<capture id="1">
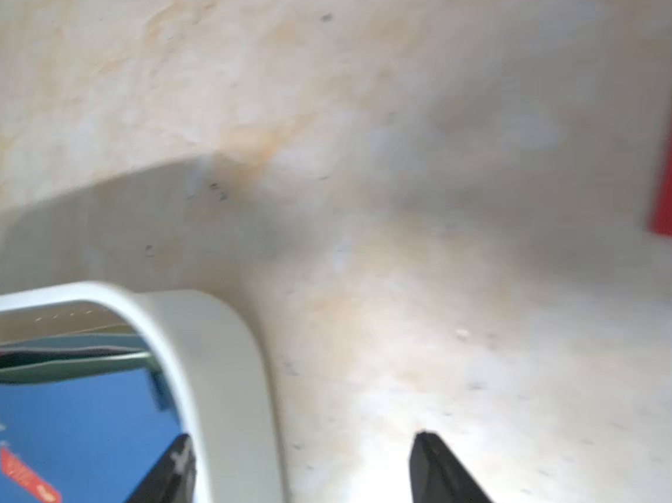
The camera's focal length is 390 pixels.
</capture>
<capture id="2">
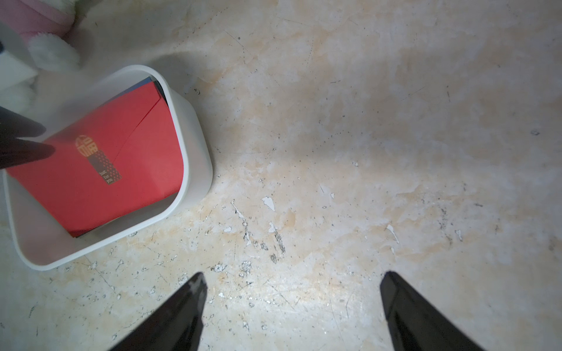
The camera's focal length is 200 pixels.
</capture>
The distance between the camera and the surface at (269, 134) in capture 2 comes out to 250 mm.
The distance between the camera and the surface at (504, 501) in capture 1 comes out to 154 mm.
